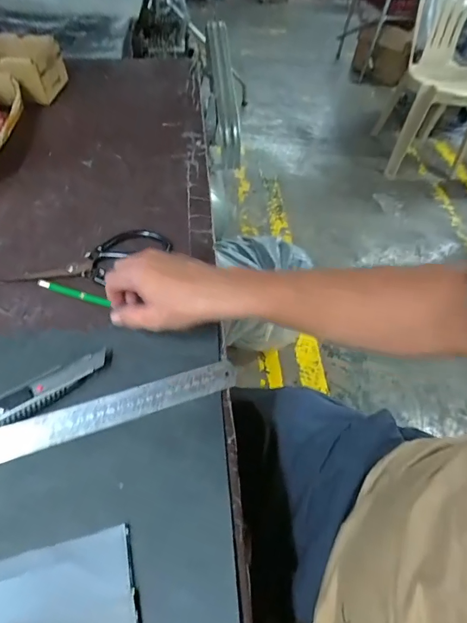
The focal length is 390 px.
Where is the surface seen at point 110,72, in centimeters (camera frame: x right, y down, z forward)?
(-28.8, -55.9, 87.6)

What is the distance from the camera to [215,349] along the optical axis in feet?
1.476

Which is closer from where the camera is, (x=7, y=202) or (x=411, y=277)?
(x=411, y=277)

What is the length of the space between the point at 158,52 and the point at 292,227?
2.827 feet

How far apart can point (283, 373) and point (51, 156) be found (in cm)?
94.3

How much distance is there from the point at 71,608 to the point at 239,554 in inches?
5.24

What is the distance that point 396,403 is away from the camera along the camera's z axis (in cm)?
131.3

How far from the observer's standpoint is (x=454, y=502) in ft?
0.968

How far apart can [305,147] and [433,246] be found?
3.160 feet

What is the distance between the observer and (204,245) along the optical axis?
1.833 ft

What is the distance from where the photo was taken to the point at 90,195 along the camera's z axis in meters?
0.611

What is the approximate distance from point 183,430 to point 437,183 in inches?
87.82

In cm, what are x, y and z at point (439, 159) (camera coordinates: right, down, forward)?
(118.7, -88.6, 226.9)

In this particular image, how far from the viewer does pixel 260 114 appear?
8.138ft

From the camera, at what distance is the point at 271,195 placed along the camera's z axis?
1932 millimetres

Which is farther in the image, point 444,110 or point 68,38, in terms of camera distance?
point 444,110

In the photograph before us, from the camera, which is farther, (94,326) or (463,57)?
(463,57)

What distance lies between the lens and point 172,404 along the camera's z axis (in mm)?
412

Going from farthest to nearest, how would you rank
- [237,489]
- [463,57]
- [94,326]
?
[463,57] > [94,326] > [237,489]

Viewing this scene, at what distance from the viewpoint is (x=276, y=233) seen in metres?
1.766

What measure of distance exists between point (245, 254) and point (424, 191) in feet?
4.063

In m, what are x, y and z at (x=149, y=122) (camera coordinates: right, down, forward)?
(-0.170, -0.385, 0.769)

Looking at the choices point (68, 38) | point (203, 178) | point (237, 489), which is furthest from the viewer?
point (68, 38)
